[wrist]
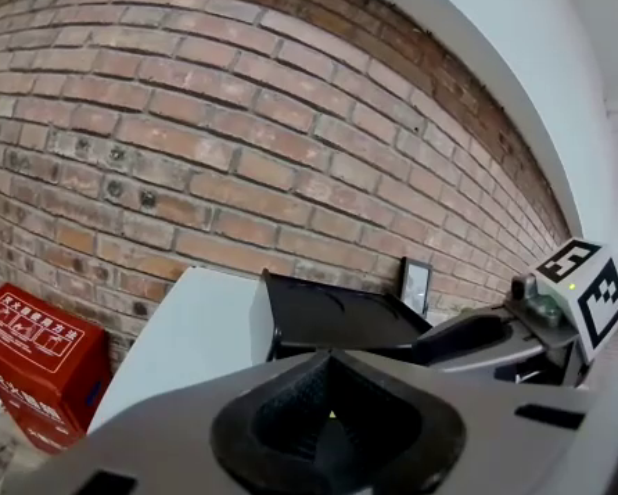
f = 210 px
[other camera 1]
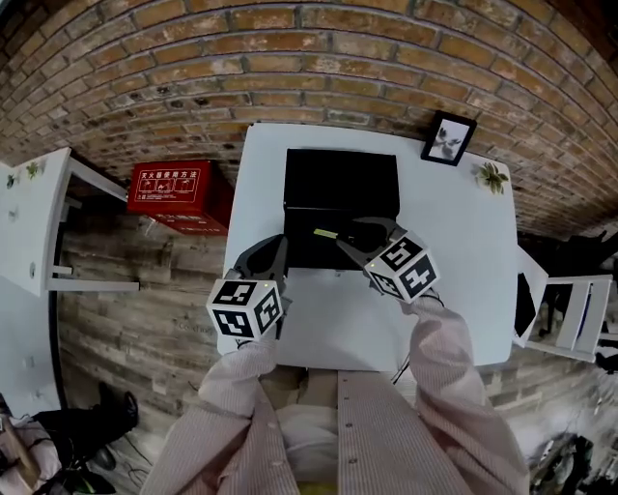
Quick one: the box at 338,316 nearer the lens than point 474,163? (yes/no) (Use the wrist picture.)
yes
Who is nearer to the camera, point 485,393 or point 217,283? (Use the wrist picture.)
point 485,393
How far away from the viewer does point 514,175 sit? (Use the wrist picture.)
20.9 inches
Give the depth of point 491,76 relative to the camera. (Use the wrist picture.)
12.9 inches
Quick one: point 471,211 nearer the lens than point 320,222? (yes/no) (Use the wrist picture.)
no
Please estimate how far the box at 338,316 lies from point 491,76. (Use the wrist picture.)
26.9 inches
